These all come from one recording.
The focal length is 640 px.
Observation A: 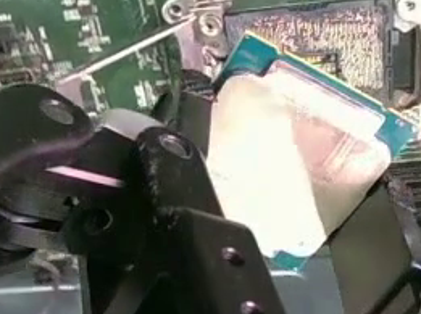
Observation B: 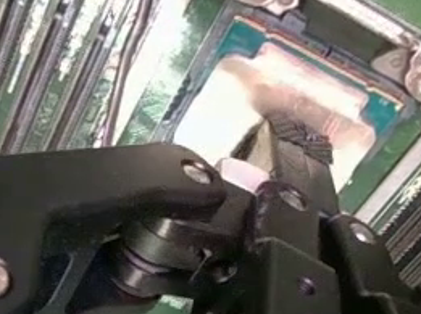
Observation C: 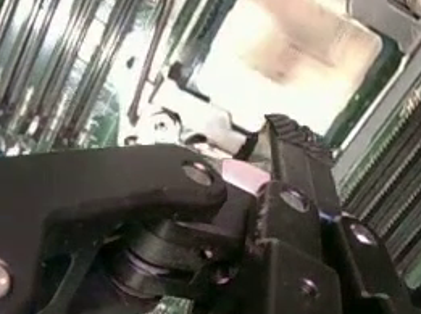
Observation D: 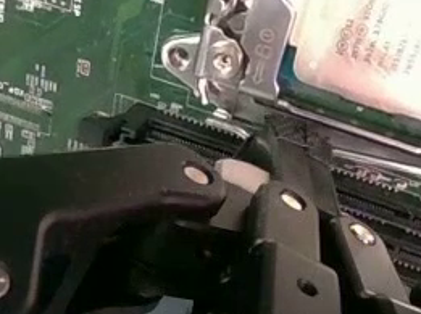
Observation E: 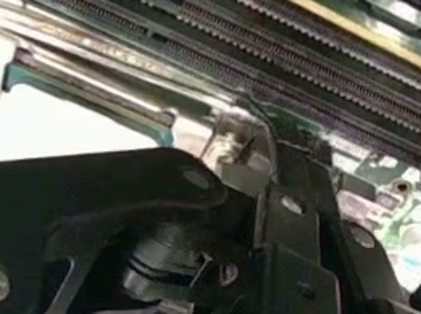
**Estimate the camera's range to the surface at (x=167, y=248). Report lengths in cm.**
10.7

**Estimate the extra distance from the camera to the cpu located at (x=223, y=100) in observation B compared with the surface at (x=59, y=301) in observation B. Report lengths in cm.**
5.4

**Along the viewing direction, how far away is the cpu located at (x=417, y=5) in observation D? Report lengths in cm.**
13.2

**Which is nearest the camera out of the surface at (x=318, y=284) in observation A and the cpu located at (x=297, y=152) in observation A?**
cpu located at (x=297, y=152) in observation A

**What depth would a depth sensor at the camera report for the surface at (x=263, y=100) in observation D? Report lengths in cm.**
15.3

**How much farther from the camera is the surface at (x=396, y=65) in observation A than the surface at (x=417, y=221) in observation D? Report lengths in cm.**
7.6

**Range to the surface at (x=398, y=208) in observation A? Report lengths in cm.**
13.8

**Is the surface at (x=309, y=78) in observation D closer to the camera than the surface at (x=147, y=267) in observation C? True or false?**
false

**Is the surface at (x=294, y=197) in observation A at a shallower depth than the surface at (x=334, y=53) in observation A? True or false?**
true

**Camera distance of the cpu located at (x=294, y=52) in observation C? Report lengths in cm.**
18.1

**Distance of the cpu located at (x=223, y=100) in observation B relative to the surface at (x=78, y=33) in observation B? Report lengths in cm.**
3.7

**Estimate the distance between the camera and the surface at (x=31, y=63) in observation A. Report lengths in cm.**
24.9

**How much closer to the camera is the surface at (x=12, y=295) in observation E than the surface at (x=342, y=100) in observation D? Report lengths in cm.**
7.6

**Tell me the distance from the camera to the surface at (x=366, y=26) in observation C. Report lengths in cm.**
17.8

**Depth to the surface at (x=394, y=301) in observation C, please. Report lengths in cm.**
9.9

